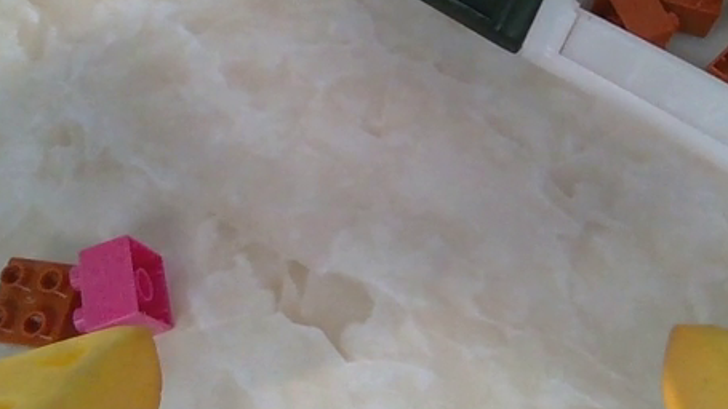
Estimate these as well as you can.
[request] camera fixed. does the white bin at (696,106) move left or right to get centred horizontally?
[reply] Left.
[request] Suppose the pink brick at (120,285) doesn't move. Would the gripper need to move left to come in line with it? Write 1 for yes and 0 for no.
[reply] 1
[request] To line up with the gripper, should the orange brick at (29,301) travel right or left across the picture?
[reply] Right.
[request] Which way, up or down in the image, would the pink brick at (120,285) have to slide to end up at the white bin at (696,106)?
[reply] Up.
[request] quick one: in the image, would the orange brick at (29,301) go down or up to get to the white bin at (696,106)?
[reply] Up.
